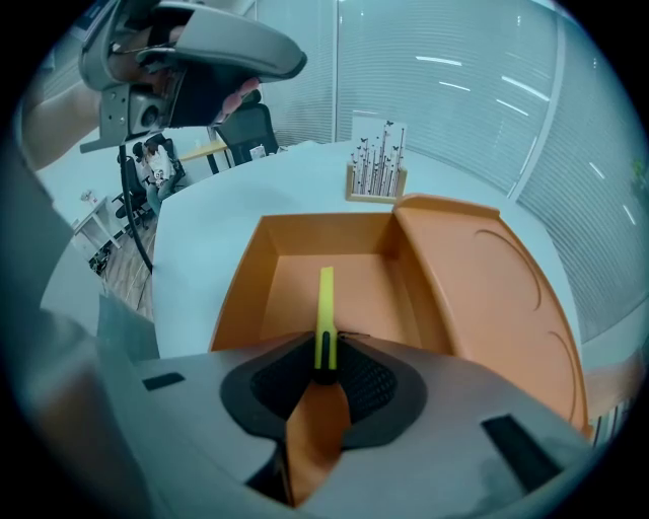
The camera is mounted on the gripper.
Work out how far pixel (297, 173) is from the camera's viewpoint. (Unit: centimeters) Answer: 35.0
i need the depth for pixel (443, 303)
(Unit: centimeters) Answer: 6.8
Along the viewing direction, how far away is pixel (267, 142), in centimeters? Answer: 100.5
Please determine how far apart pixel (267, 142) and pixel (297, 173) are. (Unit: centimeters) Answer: 104.1
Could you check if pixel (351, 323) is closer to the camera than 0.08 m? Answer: no
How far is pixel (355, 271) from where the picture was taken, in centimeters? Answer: 15.8
